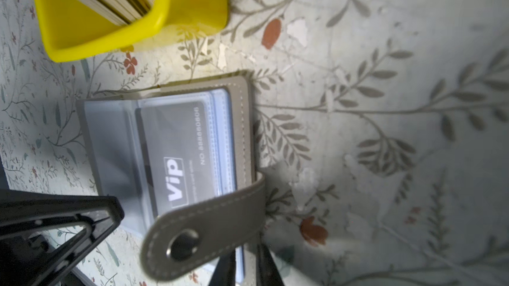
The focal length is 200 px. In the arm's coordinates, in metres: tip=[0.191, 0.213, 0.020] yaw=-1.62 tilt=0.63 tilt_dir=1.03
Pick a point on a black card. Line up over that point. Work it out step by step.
Black card: at (172, 141)
Spot straight below the gripper: (253, 245)
Error right in the picture ≈ -0.045 m
Error up in the picture ≈ 0.047 m
Picture right, in the arm's axes = (cos(yaw), sin(yaw)) = (cos(-1.62), sin(-1.62)) = (-0.049, -0.999)
Picture up, in the arm's axes = (-sin(yaw), cos(yaw)) = (0.999, -0.049)
Move = error right × picture right + error up × picture up = -0.045 × (-0.049, -0.999) + 0.047 × (0.999, -0.049) = (0.049, 0.043) m
New position = tip + move = (0.191, 0.213) + (0.049, 0.043) = (0.240, 0.256) m
Length of the move = √(0.049² + 0.043²) = 0.065 m
Lined up before the move (within 0.02 m)? 0.065 ≥ 0.02, so no
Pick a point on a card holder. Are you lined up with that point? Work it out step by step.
Card holder: at (245, 116)
Spot straight below the gripper: (253, 245)
Error right in the picture ≈ -0.003 m
Error up in the picture ≈ 0.061 m
Picture right, in the arm's axes = (cos(yaw), sin(yaw)) = (cos(-1.62), sin(-1.62)) = (-0.049, -0.999)
Picture up, in the arm's axes = (-sin(yaw), cos(yaw)) = (0.999, -0.049)
Move = error right × picture right + error up × picture up = -0.003 × (-0.049, -0.999) + 0.061 × (0.999, -0.049) = (0.061, 0.000) m
New position = tip + move = (0.191, 0.213) + (0.061, 0.000) = (0.252, 0.213) m
Length of the move = √(0.061² + 0.000²) = 0.061 m
Lined up (within 0.02 m)? 0.061 ≥ 0.02, so no
